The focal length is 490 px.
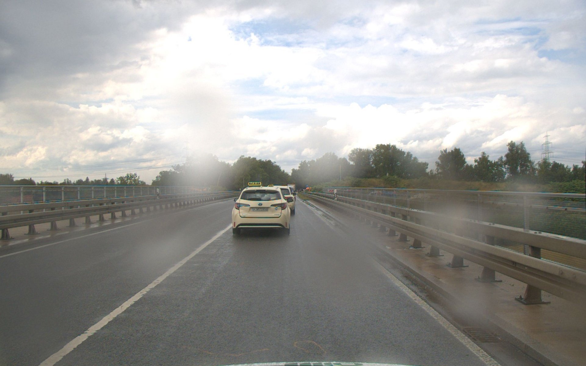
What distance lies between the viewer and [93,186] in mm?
26637

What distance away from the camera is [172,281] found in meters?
7.72

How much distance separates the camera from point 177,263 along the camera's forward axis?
9.43 meters

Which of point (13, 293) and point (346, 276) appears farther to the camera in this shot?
point (346, 276)

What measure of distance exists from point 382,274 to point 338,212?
58.2 feet

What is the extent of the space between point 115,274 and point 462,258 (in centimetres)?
597

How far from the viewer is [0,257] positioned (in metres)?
10.0

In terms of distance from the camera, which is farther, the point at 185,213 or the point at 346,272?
the point at 185,213

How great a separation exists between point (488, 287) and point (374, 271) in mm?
2144

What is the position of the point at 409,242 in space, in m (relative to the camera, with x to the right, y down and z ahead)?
(2.77, 1.47, 12.19)

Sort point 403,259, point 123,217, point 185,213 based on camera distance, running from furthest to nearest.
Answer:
point 185,213
point 123,217
point 403,259

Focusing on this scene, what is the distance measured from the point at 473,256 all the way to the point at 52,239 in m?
11.0

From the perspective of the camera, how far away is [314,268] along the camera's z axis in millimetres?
9153

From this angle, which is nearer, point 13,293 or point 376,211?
point 13,293

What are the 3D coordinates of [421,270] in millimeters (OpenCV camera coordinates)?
(2110, 1466, 8405)

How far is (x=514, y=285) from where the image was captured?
695cm

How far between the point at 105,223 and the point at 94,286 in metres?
11.9

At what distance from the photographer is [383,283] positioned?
7626 millimetres

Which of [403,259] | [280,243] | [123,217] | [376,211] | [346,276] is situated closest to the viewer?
[346,276]

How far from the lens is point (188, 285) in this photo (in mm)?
7413

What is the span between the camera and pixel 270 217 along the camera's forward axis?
46.4 feet

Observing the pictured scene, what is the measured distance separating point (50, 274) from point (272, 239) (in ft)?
21.8

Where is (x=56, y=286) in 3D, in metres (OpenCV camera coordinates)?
(-3.51, 1.47, 7.17)
